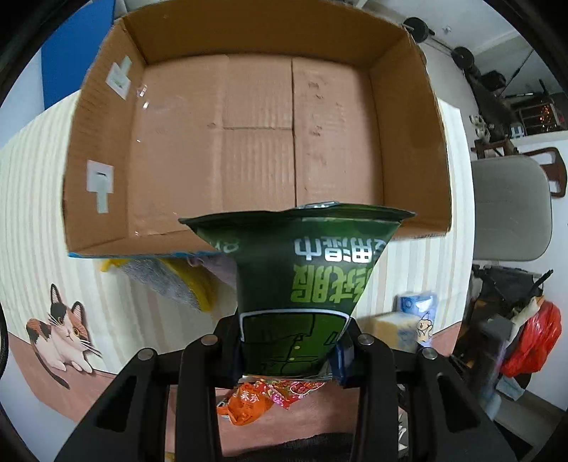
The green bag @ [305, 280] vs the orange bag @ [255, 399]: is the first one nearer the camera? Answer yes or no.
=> yes
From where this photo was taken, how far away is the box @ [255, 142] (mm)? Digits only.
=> 220
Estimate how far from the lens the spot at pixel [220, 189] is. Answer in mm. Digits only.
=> 211
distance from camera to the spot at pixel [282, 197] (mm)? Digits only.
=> 226
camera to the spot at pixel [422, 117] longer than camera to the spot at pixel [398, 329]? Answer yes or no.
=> no
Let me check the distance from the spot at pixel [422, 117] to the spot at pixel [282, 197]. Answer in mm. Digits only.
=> 173
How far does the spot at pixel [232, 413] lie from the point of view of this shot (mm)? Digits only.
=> 210
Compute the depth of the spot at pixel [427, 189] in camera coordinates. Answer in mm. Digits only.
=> 176
